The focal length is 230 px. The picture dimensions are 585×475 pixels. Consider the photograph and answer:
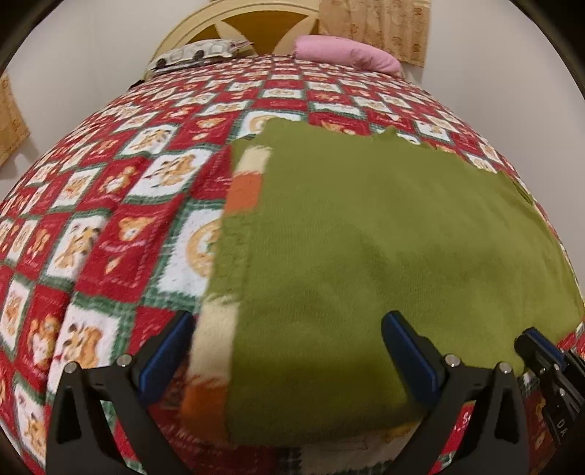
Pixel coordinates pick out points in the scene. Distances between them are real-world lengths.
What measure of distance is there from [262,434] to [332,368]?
0.133 ft

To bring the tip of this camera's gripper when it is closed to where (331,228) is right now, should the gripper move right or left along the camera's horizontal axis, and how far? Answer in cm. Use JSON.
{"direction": "right", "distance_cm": 2.5}

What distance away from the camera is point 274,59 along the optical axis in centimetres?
81.2

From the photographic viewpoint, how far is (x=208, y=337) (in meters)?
0.085

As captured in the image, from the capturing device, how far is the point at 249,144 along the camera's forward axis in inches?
7.03

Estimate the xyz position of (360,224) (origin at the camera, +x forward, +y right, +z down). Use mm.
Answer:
(124, 43, -14)

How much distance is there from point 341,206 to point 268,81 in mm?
499

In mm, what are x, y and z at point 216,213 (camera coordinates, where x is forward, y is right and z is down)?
(160, -51, -27)

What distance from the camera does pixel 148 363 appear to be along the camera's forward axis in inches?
2.39

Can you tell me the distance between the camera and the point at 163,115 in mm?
312

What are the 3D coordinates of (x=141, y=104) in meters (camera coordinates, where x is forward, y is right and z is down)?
(0.453, -0.423, -0.427)

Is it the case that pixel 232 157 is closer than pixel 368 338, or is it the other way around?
pixel 368 338

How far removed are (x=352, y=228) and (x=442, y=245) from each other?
0.065m

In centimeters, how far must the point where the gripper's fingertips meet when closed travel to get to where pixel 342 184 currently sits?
9.1

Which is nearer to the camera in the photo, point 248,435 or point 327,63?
point 248,435

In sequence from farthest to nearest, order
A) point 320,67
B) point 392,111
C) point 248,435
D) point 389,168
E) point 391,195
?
point 320,67
point 392,111
point 389,168
point 391,195
point 248,435

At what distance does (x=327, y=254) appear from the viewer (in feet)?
0.361

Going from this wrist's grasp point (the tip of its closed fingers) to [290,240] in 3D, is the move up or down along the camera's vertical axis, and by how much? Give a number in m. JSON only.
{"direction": "up", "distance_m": 0.039}

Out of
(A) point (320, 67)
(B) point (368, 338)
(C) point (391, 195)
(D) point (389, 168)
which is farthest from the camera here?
(A) point (320, 67)

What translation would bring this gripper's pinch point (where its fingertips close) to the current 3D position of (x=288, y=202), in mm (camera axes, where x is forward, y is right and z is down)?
(1, 2, -63)

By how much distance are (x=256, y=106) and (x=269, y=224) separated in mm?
296

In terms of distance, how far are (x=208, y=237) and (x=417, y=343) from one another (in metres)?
0.135

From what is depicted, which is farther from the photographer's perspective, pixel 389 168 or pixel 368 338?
pixel 389 168

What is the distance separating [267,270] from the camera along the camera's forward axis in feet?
0.338

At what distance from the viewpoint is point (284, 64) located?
0.685 metres

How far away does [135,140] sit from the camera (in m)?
0.254

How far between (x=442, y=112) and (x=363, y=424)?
0.733 metres
